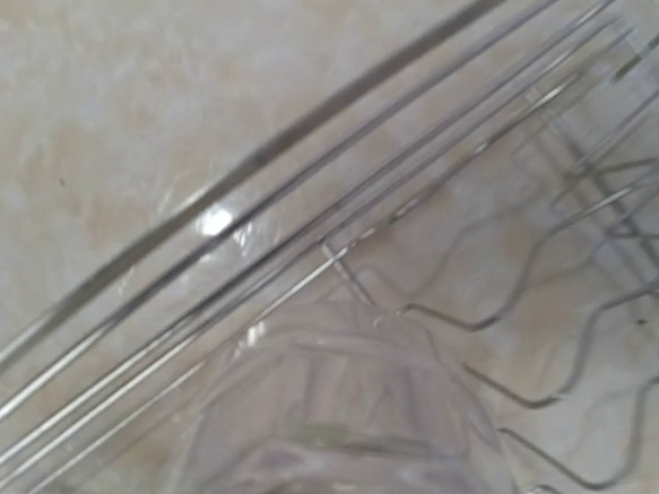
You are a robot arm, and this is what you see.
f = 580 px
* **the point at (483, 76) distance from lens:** 10.2 inches.
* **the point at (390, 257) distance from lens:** 9.7 inches.
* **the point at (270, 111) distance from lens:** 10.0 inches.
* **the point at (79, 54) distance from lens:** 10.1 inches.
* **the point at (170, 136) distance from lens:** 9.9 inches.
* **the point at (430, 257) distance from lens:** 9.8 inches.
